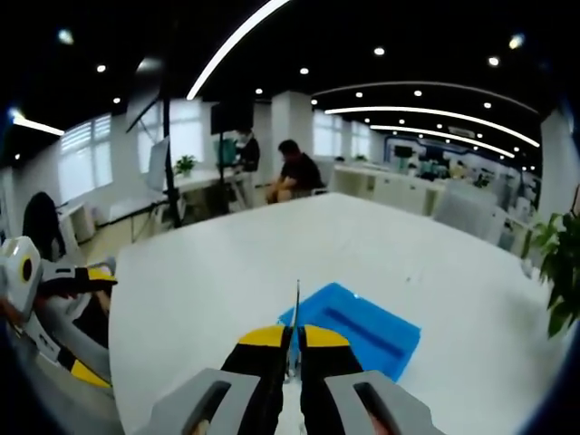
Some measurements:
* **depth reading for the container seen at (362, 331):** 10.3 inches
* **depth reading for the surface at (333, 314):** 11.8 inches
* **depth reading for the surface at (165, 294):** 12.9 inches
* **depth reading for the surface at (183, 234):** 23.8 inches
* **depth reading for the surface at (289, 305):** 13.0 inches
